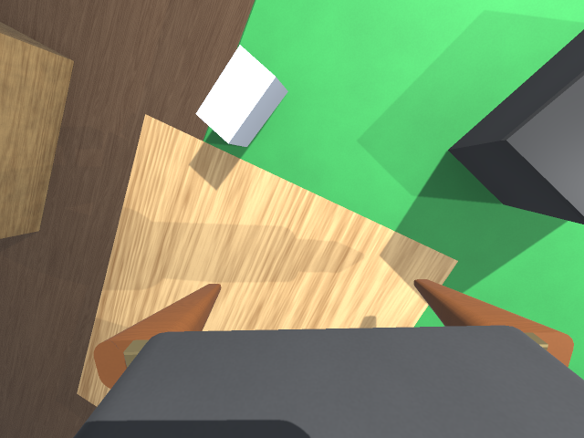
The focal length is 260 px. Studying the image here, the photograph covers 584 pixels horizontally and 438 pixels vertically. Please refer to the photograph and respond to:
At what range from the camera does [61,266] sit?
1152 mm

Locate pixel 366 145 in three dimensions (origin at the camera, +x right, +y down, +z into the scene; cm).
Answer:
(4.5, -4.4, 15.5)

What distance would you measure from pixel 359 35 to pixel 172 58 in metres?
0.94

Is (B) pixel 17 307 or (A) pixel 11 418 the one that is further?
(A) pixel 11 418

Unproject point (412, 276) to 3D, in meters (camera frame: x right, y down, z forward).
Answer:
(0.076, 0.037, 0.164)

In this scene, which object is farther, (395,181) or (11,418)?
(11,418)

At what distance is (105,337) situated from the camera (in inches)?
9.23

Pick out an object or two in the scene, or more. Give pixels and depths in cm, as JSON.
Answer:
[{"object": "block", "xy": [242, 99], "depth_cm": 13.9}]

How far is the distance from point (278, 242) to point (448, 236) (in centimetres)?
10.6

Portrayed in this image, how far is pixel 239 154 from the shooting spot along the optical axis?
17.4 centimetres

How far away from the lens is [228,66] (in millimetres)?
137

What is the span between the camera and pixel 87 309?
1.17 meters

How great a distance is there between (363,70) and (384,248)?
10.6 centimetres

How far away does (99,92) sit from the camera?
942 millimetres

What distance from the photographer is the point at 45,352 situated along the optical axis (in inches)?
50.80

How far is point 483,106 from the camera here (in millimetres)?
139

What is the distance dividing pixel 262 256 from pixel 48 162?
1.29 meters

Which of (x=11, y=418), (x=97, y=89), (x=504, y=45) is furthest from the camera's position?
(x=11, y=418)
